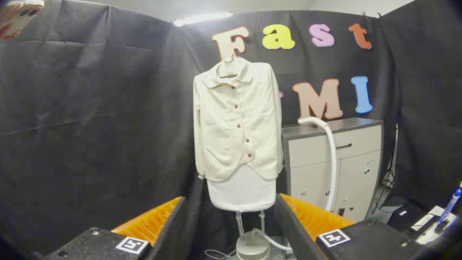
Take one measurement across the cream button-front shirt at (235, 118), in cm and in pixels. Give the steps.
Real size: about 41.2 cm
Opposite edges: (193, 120), (281, 117)
Size in the image = sqrt((281 - 193)^2 + (120 - 117)^2) = 88 px
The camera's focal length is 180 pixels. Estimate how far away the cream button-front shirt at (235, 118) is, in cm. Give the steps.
Depth = focal length * real size / size in the image = 180 * 41.2 / 88 = 84.3 cm
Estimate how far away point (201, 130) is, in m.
0.845
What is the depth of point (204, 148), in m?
0.836
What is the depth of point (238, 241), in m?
0.986
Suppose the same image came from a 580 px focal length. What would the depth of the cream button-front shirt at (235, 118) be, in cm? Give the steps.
Depth = focal length * real size / size in the image = 580 * 41.2 / 88 = 271.5 cm
